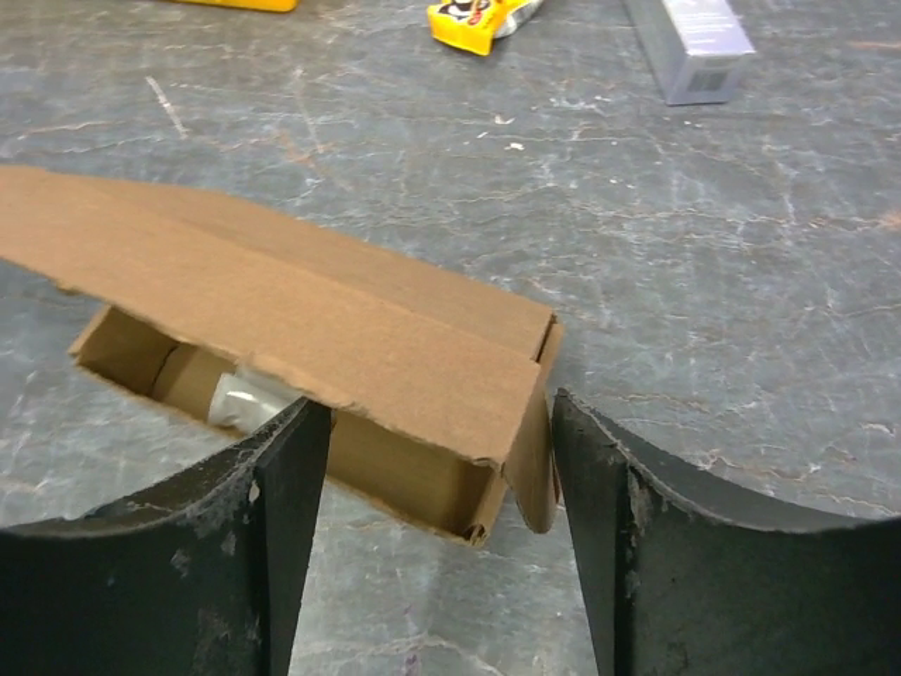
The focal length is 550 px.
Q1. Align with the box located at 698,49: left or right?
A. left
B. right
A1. B. right

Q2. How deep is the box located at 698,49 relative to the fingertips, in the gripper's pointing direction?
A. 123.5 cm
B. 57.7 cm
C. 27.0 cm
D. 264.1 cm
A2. C. 27.0 cm

